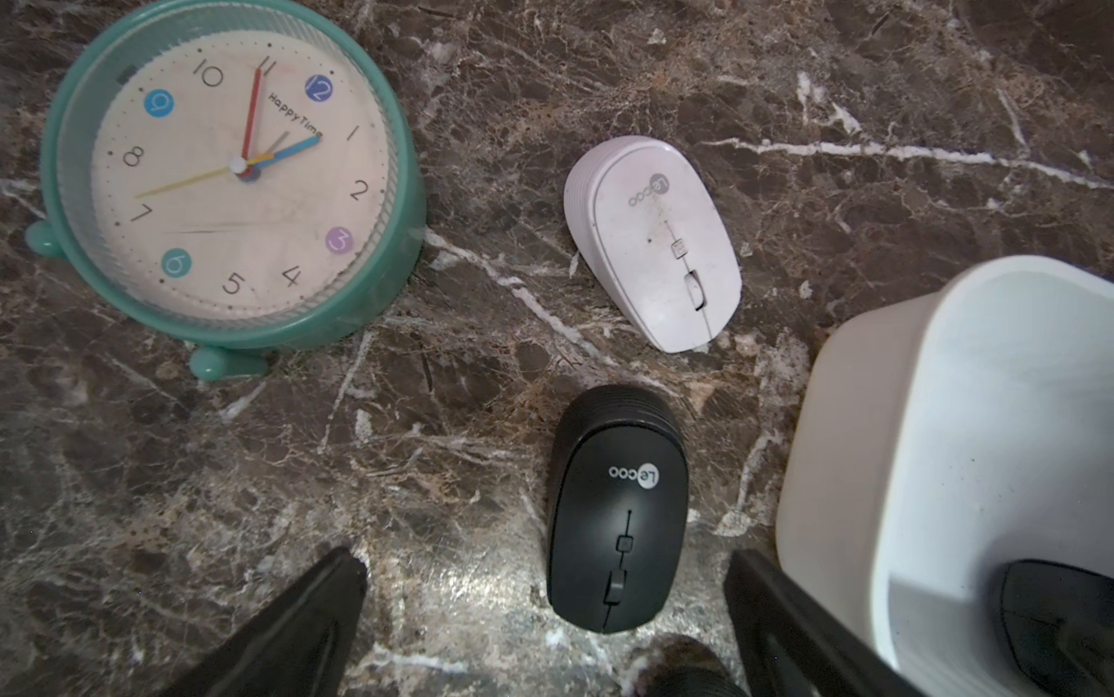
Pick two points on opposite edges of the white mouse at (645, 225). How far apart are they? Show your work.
True size ≈ 9.6 cm
Edge pixels: (600, 144), (710, 340)
Size in the image = √((710 − 600)² + (340 − 144)²) = 225 px
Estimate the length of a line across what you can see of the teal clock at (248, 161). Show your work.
True size ≈ 12.0 cm
Edge pixels: (130, 315), (346, 35)
Size in the image = √((346 − 130)² + (315 − 35)²) = 354 px
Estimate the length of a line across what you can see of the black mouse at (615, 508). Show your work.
True size ≈ 5.7 cm
Edge pixels: (548, 508), (686, 510)
Size in the image = √((686 − 548)² + (510 − 508)²) = 138 px
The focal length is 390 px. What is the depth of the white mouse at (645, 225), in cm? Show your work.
Depth = focal length × true size ÷ size in the image = 390 × 9.6 ÷ 225 = 16.6 cm
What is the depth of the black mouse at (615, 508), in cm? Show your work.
Depth = focal length × true size ÷ size in the image = 390 × 5.7 ÷ 138 = 16.1 cm
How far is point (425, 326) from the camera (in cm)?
18.0
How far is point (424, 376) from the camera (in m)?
0.18
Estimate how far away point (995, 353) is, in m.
0.20
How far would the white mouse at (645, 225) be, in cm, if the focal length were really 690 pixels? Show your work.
Depth = focal length × true size ÷ size in the image = 690 × 9.6 ÷ 225 = 29.4 cm
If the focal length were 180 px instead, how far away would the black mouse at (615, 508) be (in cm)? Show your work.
Depth = focal length × true size ÷ size in the image = 180 × 5.7 ÷ 138 = 7.4 cm
